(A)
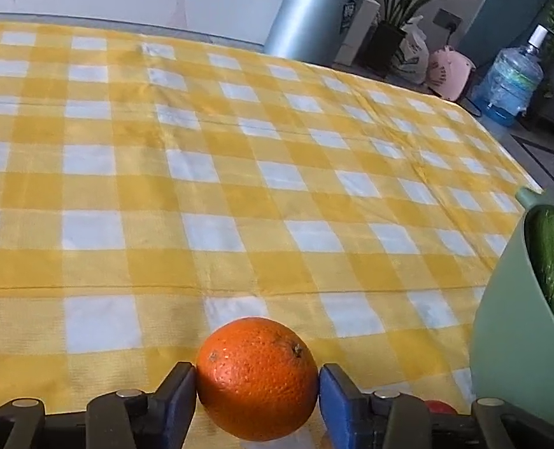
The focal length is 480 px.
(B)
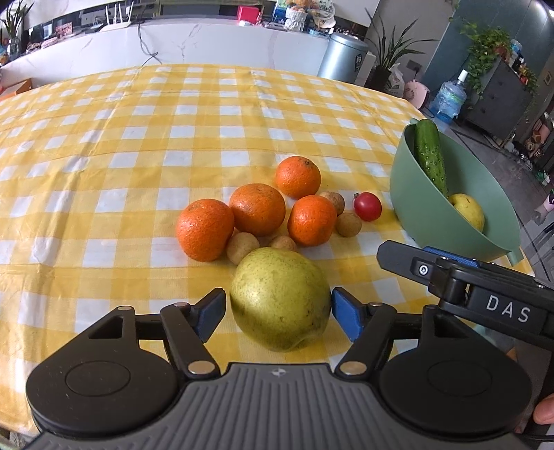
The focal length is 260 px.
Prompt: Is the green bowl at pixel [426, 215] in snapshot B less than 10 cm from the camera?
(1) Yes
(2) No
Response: (2) No

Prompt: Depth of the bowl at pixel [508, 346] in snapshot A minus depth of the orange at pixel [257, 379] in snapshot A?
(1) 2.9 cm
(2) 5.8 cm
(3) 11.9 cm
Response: (2) 5.8 cm

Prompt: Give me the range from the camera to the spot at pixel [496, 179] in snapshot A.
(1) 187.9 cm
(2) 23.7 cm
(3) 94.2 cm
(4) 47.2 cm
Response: (4) 47.2 cm

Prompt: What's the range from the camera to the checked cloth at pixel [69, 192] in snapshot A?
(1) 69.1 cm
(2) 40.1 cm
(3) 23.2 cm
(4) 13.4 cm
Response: (3) 23.2 cm

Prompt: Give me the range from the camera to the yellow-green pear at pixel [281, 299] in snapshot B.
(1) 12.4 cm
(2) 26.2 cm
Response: (1) 12.4 cm

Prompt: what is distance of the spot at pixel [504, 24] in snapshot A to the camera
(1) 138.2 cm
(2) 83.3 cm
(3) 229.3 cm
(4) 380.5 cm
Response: (3) 229.3 cm

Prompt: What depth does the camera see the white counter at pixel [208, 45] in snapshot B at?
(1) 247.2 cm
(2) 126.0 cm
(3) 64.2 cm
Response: (2) 126.0 cm

